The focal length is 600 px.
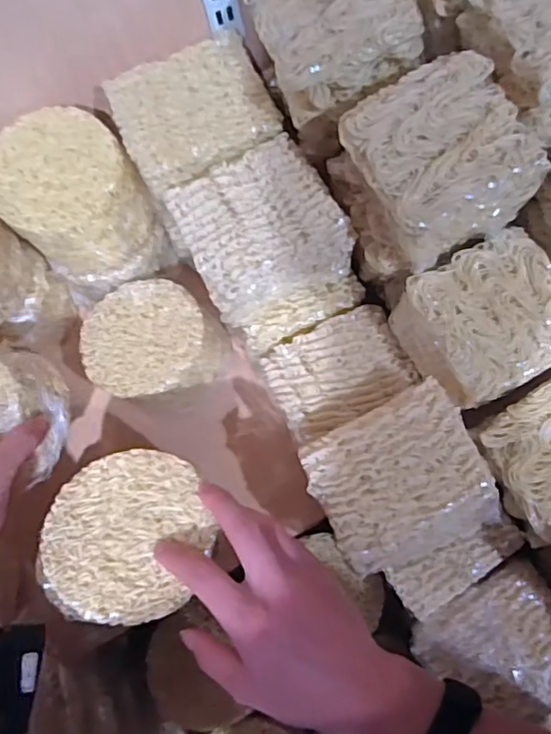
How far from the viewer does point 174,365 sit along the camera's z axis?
0.552 m

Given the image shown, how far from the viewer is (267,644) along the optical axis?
36.9 centimetres

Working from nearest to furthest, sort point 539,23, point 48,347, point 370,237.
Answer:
point 539,23
point 370,237
point 48,347

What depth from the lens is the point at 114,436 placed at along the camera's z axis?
24.56 inches

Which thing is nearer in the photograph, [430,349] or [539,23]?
[539,23]

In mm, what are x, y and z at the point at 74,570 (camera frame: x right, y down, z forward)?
(-133, 139, 426)

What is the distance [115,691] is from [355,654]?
0.291m

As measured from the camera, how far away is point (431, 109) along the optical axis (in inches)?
16.15

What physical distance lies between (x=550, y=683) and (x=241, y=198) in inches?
18.28

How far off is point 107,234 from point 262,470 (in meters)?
0.255

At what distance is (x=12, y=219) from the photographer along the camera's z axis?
52.4cm

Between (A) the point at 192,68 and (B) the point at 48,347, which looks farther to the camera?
(B) the point at 48,347

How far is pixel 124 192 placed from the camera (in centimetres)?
53.6

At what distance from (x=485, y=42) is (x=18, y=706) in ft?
1.873

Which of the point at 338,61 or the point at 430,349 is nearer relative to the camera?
the point at 338,61

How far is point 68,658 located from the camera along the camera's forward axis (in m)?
0.545

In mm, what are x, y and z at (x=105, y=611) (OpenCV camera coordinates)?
(-111, 164, 417)

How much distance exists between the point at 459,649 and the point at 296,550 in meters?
0.183

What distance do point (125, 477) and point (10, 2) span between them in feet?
1.150

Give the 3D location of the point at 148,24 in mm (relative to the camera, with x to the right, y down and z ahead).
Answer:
(-101, -281, 515)

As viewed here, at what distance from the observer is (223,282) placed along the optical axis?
1.573 feet

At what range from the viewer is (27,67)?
20.01 inches

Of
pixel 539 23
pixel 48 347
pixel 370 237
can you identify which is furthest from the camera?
pixel 48 347
